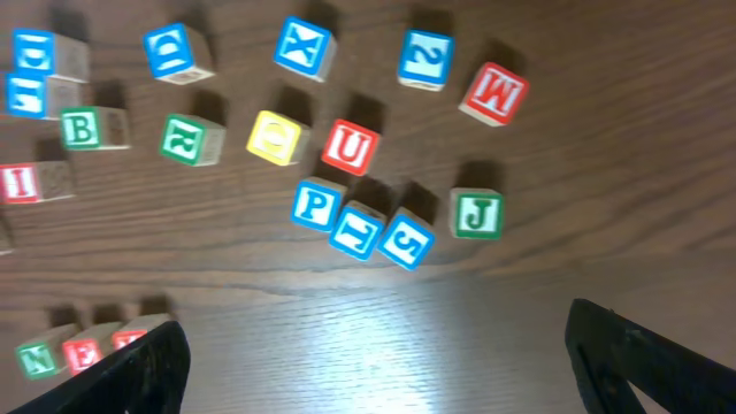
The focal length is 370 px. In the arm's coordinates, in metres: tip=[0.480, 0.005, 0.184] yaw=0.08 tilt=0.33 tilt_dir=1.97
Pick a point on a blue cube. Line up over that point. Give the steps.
Blue cube: pixel (426, 62)
Going straight down, the gripper lands at: (390, 230)
Offset right in the picture ≈ 0.022 m
Offset up in the picture ≈ 0.109 m
Picture right, in the arm's axes = (cos(yaw), sin(yaw)) = (cos(0.08), sin(0.08)) = (0.997, 0.080)
Picture up, in the arm's axes = (-sin(yaw), cos(yaw)) = (-0.080, 0.997)
Move = offset right × picture right + offset up × picture up = 0.022 × (0.997, 0.080) + 0.109 × (-0.080, 0.997) = (0.013, 0.110) m
Target = tip + move = (0.480, 0.005) + (0.013, 0.110) = (0.493, 0.115) m
Length of the move = √(0.013² + 0.110²) = 0.111 m
Lined up already (within 0.02 m)? 0.111 ≥ 0.02, so no
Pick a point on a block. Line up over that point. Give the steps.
Block: pixel (497, 92)
Going straight down, the gripper lands at: (390, 230)
Offset right in the picture ≈ 0.065 m
Offset up in the picture ≈ 0.090 m
Picture right, in the arm's axes = (cos(yaw), sin(yaw)) = (cos(0.08), sin(0.08)) = (0.997, 0.080)
Picture up, in the arm's axes = (-sin(yaw), cos(yaw)) = (-0.080, 0.997)
Move = offset right × picture right + offset up × picture up = 0.065 × (0.997, 0.080) + 0.090 × (-0.080, 0.997) = (0.058, 0.095) m
Target = tip + move = (0.480, 0.005) + (0.058, 0.095) = (0.538, 0.100) m
Length of the move = √(0.058² + 0.095²) = 0.111 m
Lined up already (within 0.02 m)? 0.111 ≥ 0.02, so no
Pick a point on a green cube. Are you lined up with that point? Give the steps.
Green cube: pixel (192, 139)
Going straight down, the gripper lands at: (390, 230)
Offset right in the picture ≈ -0.138 m
Offset up in the picture ≈ 0.061 m
Picture right, in the arm's axes = (cos(yaw), sin(yaw)) = (cos(0.08), sin(0.08)) = (0.997, 0.080)
Picture up, in the arm's axes = (-sin(yaw), cos(yaw)) = (-0.080, 0.997)
Move = offset right × picture right + offset up × picture up = -0.138 × (0.997, 0.080) + 0.061 × (-0.080, 0.997) = (-0.142, 0.050) m
Target = tip + move = (0.480, 0.005) + (-0.142, 0.050) = (0.338, 0.055) m
Length of the move = √((-0.142)² + 0.050²) = 0.151 m
Lined up (within 0.02 m)? 0.151 ≥ 0.02, so no
